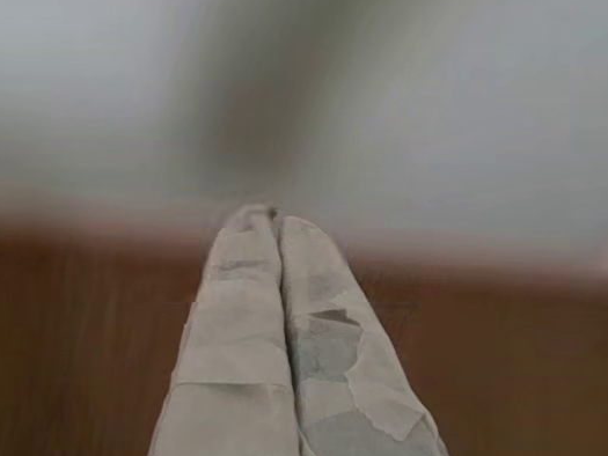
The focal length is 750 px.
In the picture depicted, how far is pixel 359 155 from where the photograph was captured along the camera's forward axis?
62.5 centimetres

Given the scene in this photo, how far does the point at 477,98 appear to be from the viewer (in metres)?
0.532

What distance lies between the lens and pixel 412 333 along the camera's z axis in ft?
2.893

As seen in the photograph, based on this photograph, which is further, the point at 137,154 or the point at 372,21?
the point at 137,154

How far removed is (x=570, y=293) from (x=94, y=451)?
58.4 centimetres

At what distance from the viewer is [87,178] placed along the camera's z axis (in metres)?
0.697

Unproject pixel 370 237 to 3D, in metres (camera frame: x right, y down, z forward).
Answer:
(0.069, 0.012, 0.827)

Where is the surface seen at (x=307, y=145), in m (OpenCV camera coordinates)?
(0.001, -0.065, 0.608)

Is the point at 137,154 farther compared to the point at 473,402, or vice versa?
the point at 473,402

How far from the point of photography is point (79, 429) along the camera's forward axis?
790 mm

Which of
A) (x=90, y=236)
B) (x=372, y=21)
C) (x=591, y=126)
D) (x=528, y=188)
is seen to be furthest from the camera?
(x=90, y=236)

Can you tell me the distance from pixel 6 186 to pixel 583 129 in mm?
521

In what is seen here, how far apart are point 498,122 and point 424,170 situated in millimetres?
99

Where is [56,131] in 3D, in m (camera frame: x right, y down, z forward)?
(-0.203, -0.079, 0.596)

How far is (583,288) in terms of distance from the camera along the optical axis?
92.9 centimetres

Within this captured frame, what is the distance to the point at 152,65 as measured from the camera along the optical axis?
500 millimetres

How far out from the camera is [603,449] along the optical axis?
2.925ft

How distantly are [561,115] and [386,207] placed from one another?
22.4cm

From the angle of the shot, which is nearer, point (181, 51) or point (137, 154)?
point (181, 51)

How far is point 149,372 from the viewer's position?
81.8 cm

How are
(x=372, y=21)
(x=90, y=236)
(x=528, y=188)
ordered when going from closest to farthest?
(x=372, y=21), (x=528, y=188), (x=90, y=236)

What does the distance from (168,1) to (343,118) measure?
176mm

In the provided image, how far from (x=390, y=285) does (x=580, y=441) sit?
0.281 meters
